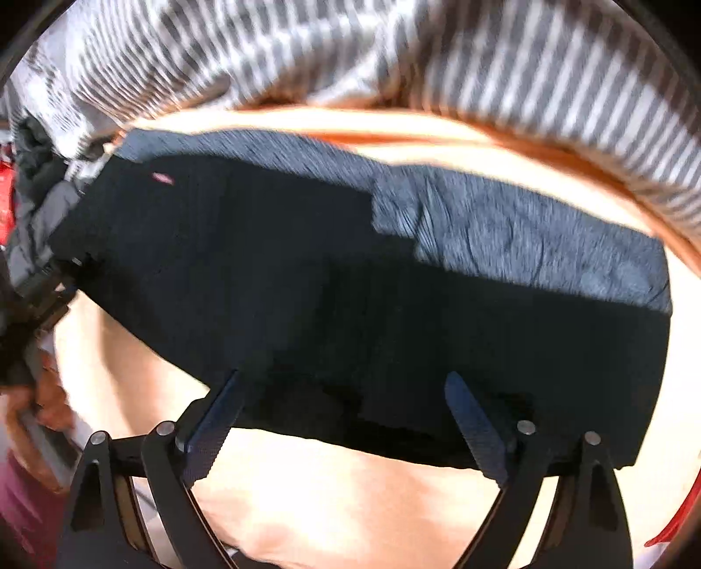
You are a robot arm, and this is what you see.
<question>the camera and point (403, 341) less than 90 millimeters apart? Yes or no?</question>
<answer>No</answer>
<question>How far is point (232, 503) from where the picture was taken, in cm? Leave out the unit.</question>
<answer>16.5</answer>
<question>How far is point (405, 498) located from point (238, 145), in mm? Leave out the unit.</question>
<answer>298</answer>
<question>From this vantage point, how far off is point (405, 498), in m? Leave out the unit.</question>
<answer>0.147</answer>
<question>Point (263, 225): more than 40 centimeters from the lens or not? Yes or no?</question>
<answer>No</answer>
